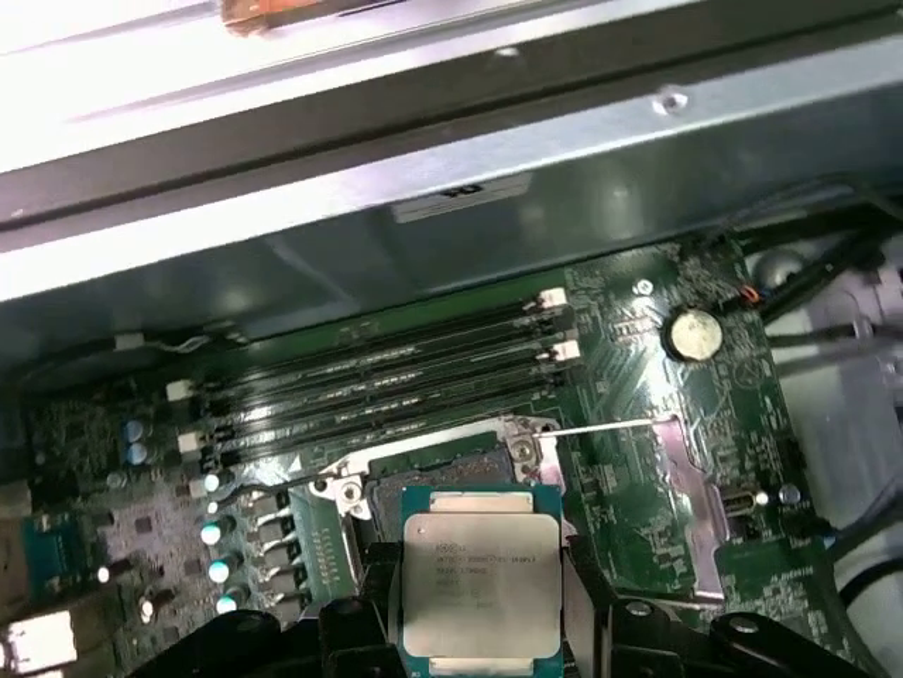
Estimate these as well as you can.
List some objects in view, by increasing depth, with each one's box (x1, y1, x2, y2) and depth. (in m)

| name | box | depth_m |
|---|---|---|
| black cable | [828, 472, 903, 562] | 0.178 |
| black cable | [698, 174, 903, 250] | 0.197 |
| green motherboard | [27, 243, 849, 671] | 0.209 |
| black cable | [804, 548, 890, 678] | 0.212 |
| silver cylindrical capacitor | [207, 551, 244, 583] | 0.216 |
| silver cylindrical capacitor | [200, 516, 237, 547] | 0.217 |
| silver cylindrical capacitor | [96, 558, 134, 583] | 0.218 |
| metal CPU socket bracket | [309, 415, 566, 520] | 0.220 |
| silver cylindrical capacitor | [216, 583, 250, 614] | 0.223 |
| black cable | [840, 558, 903, 607] | 0.224 |
| black cable | [217, 472, 336, 507] | 0.226 |
| black cable | [758, 223, 900, 325] | 0.232 |
| black cable | [768, 325, 856, 347] | 0.242 |
| black cable | [732, 203, 892, 257] | 0.246 |

